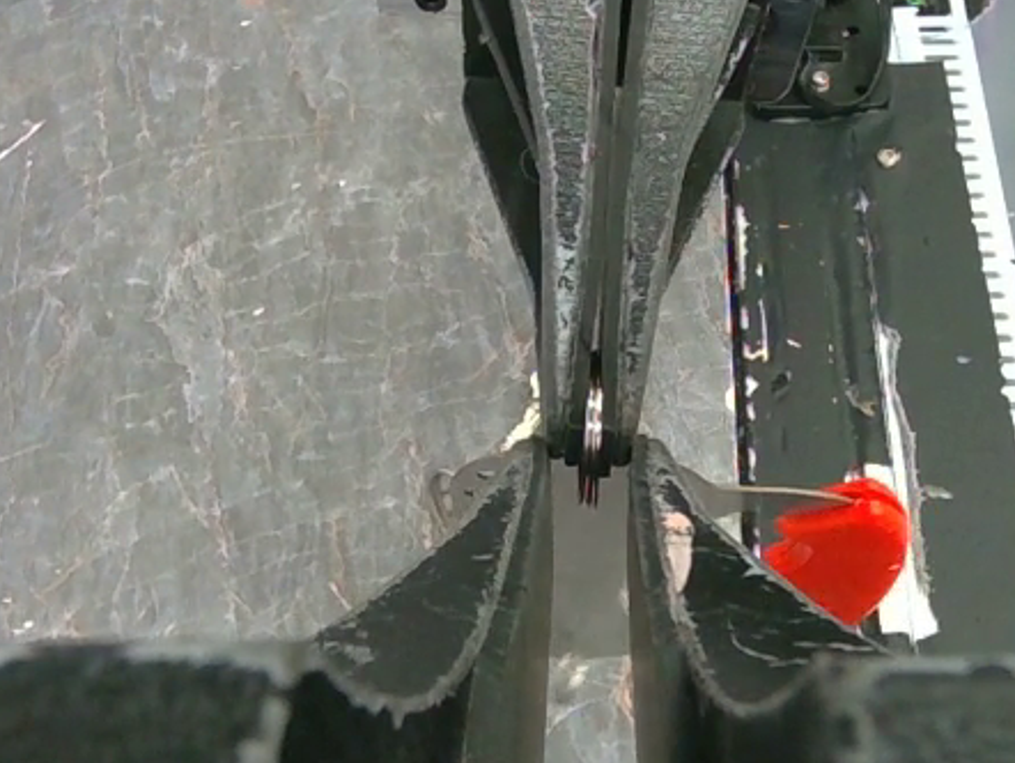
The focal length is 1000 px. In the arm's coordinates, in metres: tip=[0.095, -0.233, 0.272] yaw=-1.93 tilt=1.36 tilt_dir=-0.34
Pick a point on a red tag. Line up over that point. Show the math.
Red tag: pixel (839, 555)
Spot straight below the gripper: (588, 458)
Gap right in the image ≈ 0.041 m
Gap up in the image ≈ -0.007 m
Image right, in the arm's axes = (cos(yaw), sin(yaw)) = (cos(-1.93), sin(-1.93)) = (-0.352, -0.936)
Image up, in the arm's axes = (-sin(yaw), cos(yaw)) = (0.936, -0.352)
Move = gap right × image right + gap up × image up = 0.041 × (-0.352, -0.936) + (-0.007) × (0.936, -0.352) = (-0.021, -0.036) m
New position = tip + move = (0.095, -0.233) + (-0.021, -0.036) = (0.074, -0.269) m
Distance to move = √((-0.021)² + (-0.036)²) = 0.042 m
Lined up before the move (within 0.02 m)? 0.042 ≥ 0.02, so no
